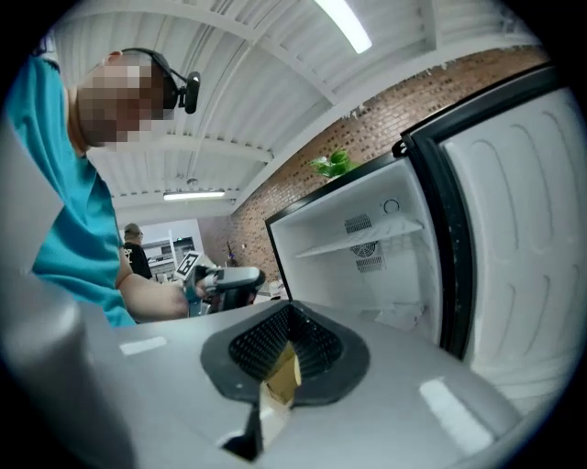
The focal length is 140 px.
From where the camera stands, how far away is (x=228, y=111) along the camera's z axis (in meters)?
1.57

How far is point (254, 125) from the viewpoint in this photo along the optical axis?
205.0 cm

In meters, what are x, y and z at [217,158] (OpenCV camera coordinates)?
(-1.502, -1.470, 2.380)

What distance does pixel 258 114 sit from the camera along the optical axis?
1.83 m

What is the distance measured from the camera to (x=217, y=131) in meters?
1.83

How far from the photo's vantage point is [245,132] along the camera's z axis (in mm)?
2114

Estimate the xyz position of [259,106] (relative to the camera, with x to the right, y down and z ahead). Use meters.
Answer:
(-0.531, -1.978, 1.696)

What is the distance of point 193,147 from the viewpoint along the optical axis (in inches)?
67.44

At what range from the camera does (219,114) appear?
154.2 cm

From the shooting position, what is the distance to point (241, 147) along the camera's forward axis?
7.768 ft
